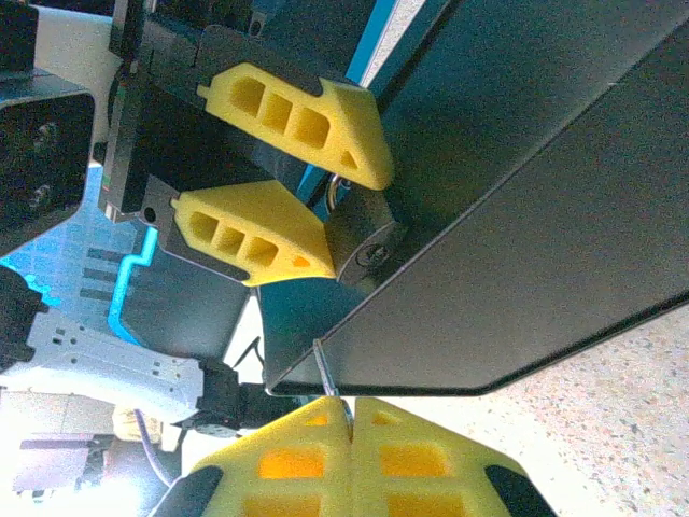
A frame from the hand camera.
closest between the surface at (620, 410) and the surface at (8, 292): The surface at (620, 410).
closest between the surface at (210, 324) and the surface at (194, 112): The surface at (194, 112).
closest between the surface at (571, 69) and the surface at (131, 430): The surface at (571, 69).
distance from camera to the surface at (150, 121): 6 inches.
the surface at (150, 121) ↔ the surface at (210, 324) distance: 31 inches.
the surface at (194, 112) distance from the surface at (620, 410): 10 inches.
